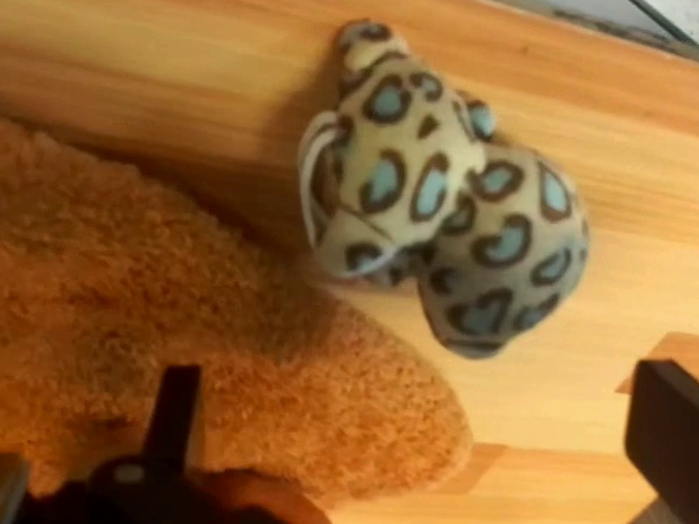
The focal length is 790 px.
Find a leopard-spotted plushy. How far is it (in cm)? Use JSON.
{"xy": [395, 160], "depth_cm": 14.1}
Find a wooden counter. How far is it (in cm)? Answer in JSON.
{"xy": [678, 231], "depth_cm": 21.0}
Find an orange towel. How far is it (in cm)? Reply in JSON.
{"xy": [36, 305], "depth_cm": 16.4}
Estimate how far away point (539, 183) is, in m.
0.15
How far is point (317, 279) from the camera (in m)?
0.19
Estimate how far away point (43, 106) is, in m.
0.15
